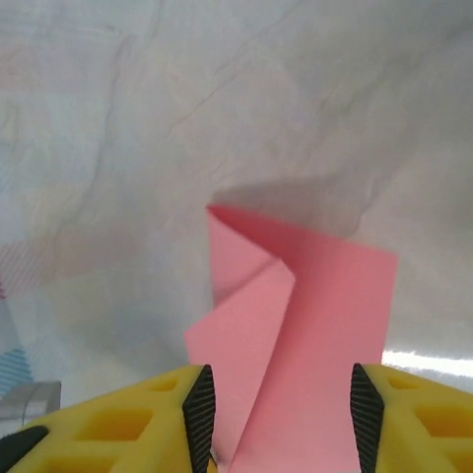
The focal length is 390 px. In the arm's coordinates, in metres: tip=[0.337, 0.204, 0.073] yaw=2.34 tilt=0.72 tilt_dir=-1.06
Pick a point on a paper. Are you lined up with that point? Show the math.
Paper: pixel (304, 296)
Where the gripper would land if lowered vertically: (397, 295)
Offset right in the image ~ -0.041 m
Offset up in the image ~ -0.012 m
Image right, in the arm's axes = (cos(yaw), sin(yaw)) = (cos(2.34), sin(2.34)) = (-0.696, 0.718)
Image up, in the arm's axes = (-sin(yaw), cos(yaw)) = (-0.718, -0.696)
Move = offset right * image right + offset up * image up = -0.041 * (-0.696, 0.718) + (-0.012) * (-0.718, -0.696) = (0.037, -0.021) m
New position = tip + move = (0.337, 0.204) + (0.037, -0.021) = (0.374, 0.183) m
Distance to move = sqrt(0.037**2 + (-0.021)**2) = 0.043 m
Lined up (within 0.02 m)? 0.043 >= 0.02, so no
